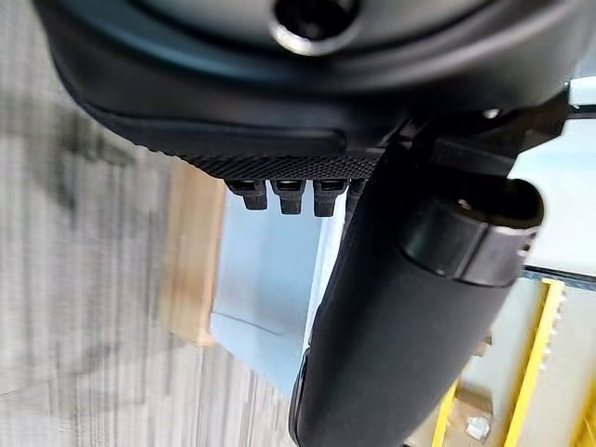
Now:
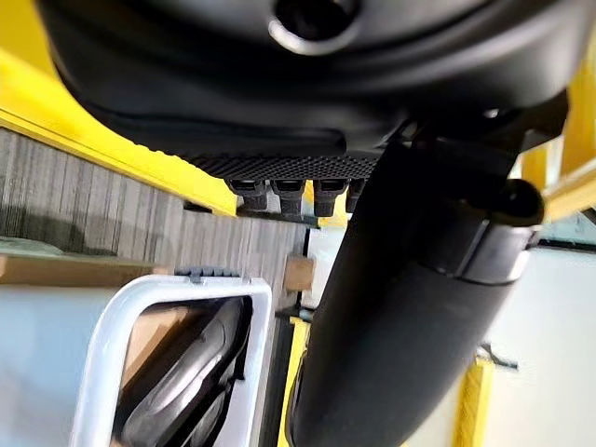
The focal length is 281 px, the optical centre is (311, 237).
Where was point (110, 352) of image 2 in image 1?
hidden
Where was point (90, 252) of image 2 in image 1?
hidden
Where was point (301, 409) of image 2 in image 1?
on the gripper
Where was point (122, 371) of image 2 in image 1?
hidden
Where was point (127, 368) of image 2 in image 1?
hidden
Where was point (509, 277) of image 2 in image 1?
on the gripper
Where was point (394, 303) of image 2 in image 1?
on the gripper
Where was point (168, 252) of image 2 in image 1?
hidden
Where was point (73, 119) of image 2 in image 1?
hidden
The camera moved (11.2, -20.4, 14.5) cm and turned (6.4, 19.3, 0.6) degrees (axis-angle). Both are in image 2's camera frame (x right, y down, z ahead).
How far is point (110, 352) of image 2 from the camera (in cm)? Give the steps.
Same point in image 1: hidden, so can't triangulate
Estimated depth ≈ 29.2 cm
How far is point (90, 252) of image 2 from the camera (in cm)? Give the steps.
Same point in image 1: hidden, so can't triangulate
Estimated depth ≈ 69.2 cm
